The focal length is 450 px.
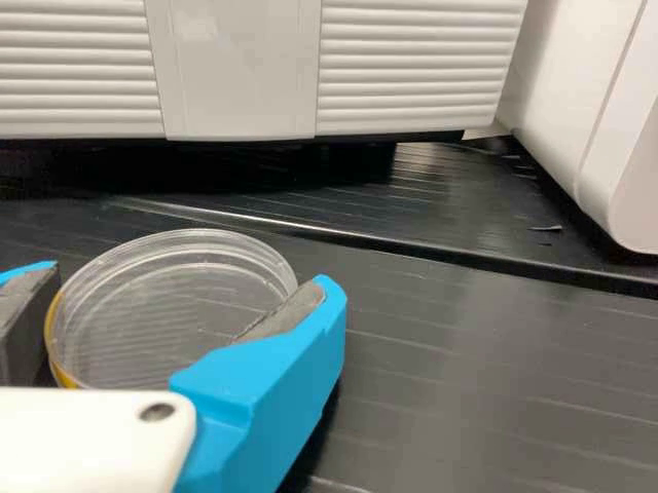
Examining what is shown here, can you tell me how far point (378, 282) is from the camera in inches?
6.69

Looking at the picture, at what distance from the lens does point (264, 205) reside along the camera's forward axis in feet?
0.685

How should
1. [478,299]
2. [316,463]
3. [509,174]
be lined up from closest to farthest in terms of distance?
[316,463] → [478,299] → [509,174]

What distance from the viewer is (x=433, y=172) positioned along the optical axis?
0.236 meters

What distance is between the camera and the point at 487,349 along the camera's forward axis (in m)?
0.149

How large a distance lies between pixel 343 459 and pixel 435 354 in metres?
0.047

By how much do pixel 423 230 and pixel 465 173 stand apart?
5.7cm

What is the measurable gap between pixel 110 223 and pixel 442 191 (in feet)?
0.505

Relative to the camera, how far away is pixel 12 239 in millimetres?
185

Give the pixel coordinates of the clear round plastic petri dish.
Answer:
(155, 307)

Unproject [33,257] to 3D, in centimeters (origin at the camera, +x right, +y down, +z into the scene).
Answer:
(-11.6, 0.5, 17.7)

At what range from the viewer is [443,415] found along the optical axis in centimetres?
13.1

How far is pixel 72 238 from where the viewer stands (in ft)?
0.612

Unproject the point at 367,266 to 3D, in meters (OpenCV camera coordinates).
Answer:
(0.015, 0.008, 0.176)

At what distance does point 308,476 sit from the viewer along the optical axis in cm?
11.5

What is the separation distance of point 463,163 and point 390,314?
0.120 meters

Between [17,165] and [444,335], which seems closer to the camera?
[444,335]

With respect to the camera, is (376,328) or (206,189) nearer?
(376,328)
